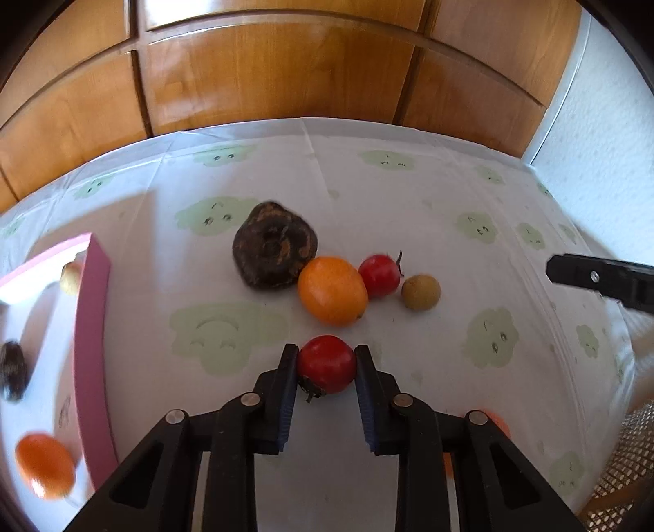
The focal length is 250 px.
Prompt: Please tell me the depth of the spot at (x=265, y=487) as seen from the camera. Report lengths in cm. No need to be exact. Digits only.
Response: 9

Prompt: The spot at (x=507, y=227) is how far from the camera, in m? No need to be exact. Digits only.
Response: 0.23

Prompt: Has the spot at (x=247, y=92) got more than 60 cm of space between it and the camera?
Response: No

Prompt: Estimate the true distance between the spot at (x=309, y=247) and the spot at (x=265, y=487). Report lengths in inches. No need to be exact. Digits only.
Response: 5

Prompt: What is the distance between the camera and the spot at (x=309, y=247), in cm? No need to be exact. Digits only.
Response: 14

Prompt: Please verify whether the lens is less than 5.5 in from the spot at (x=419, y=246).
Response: No

